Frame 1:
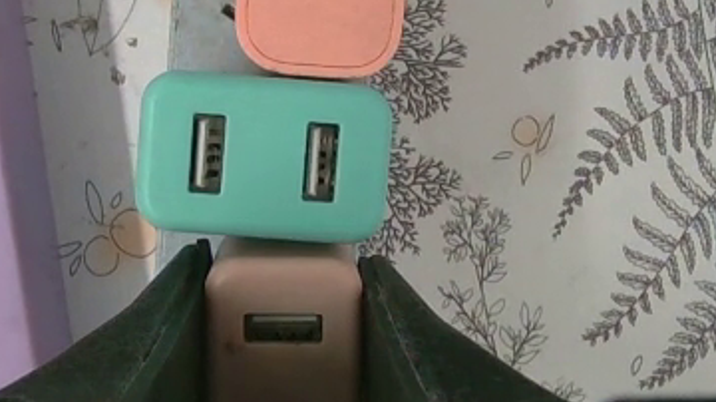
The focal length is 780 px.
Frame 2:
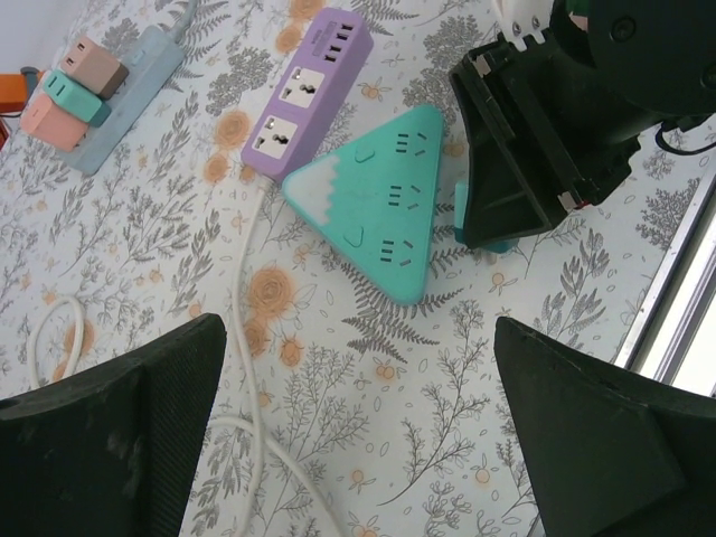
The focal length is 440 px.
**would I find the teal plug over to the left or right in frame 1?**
left

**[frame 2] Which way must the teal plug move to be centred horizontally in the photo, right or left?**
right

